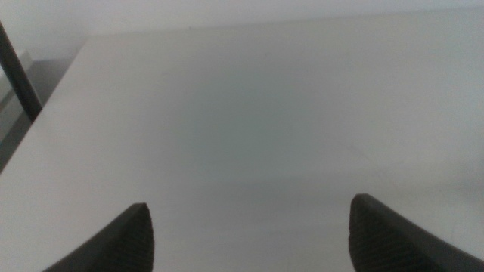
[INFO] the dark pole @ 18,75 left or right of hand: Left
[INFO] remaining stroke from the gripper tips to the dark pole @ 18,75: 11.7 inches
